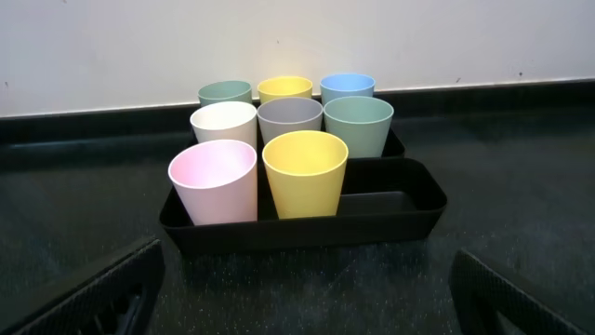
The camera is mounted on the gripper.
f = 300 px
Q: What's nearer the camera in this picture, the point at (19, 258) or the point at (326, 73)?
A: The point at (19, 258).
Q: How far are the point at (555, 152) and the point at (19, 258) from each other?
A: 690 mm.
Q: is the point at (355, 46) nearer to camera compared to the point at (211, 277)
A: No.
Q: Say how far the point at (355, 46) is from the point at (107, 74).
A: 418 mm.
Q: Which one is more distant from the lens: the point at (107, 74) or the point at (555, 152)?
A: The point at (107, 74).
